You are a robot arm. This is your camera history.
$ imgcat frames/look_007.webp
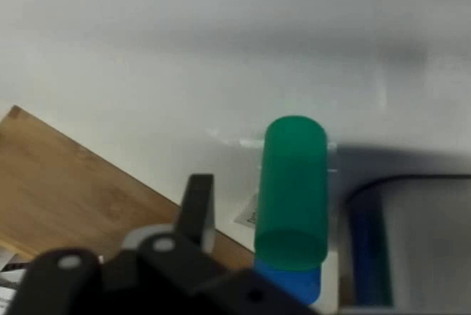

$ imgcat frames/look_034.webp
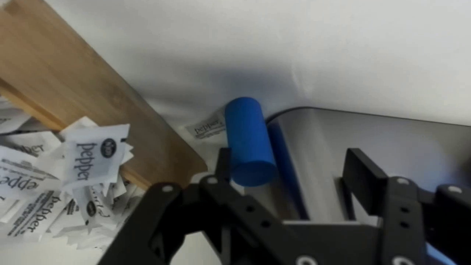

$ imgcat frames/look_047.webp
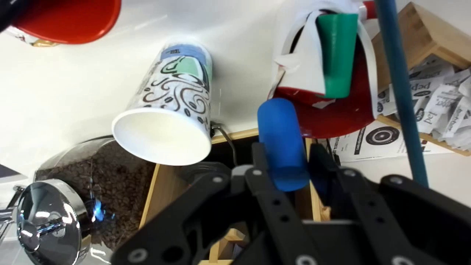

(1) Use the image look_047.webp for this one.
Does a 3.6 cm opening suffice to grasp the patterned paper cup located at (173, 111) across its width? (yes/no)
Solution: no
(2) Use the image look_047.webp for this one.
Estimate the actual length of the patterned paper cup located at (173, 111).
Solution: It's 12.1 cm long.
